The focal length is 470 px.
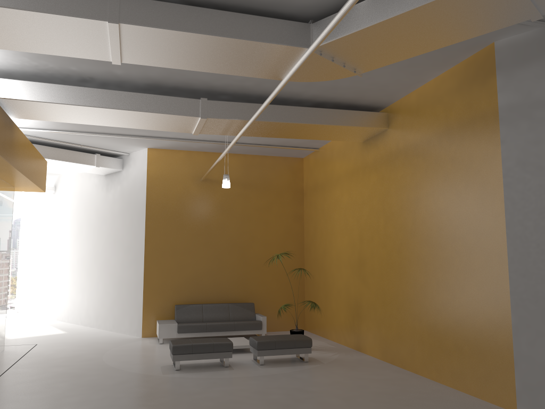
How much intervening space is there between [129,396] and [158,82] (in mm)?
4543

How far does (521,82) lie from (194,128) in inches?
195

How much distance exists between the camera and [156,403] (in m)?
5.84

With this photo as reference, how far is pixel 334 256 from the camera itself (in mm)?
10488

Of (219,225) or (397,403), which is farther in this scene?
(219,225)

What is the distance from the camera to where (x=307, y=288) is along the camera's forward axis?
12037mm

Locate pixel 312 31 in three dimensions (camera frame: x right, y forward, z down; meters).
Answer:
(0.44, 5.30, -1.94)

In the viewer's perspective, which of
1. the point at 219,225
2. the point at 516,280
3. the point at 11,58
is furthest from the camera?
the point at 219,225

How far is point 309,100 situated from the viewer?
8.13 meters

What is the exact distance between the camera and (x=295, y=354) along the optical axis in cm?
817

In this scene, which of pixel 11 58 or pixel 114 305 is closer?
pixel 11 58

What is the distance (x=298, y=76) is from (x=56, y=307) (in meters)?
11.7

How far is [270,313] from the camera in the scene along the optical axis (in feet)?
39.0

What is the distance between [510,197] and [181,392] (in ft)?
16.1

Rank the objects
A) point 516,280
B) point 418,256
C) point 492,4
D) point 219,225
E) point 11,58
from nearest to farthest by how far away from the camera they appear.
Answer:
point 492,4
point 516,280
point 11,58
point 418,256
point 219,225

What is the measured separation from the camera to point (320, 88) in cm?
756

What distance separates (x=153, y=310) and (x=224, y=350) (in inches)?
150

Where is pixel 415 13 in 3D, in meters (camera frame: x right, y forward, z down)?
(1.38, 4.53, -1.84)

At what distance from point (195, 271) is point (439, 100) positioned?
699 centimetres

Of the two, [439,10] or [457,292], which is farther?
[457,292]

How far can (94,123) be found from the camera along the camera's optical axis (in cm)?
784

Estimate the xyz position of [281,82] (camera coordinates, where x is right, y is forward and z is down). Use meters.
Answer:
(0.10, 5.43, -1.40)

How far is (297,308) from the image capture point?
1211 cm
